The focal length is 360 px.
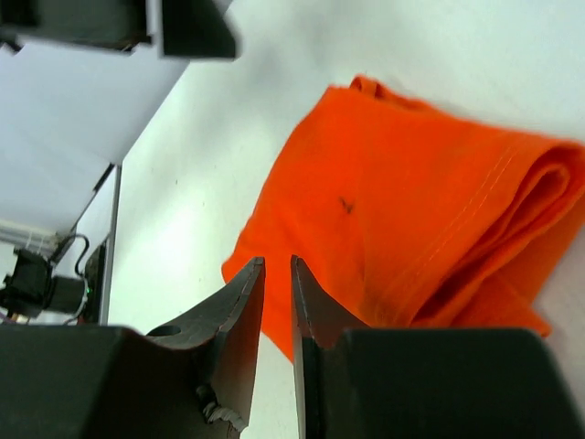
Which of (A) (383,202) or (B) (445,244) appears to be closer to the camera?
(B) (445,244)

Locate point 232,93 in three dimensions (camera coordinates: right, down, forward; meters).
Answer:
(-0.077, -0.168, 0.457)

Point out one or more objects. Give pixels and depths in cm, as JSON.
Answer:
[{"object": "folded t-shirt", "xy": [420, 201], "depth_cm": 16.9}]

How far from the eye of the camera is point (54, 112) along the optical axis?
0.677 m

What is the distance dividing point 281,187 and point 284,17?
269 millimetres

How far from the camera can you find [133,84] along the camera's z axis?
0.673 metres

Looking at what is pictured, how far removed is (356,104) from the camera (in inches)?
8.55

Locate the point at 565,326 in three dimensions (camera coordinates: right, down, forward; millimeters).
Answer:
(115, 43, 149)

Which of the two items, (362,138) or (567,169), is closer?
(567,169)

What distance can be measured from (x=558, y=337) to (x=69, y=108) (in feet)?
2.638

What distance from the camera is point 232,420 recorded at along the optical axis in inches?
2.95

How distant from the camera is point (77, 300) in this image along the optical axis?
1.911 feet

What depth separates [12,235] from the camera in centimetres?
84.5

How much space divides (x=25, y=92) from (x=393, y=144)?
0.726 meters

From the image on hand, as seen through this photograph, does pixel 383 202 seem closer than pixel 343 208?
Yes

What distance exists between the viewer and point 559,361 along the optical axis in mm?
147

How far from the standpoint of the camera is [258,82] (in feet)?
1.357

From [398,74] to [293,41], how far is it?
0.555 ft
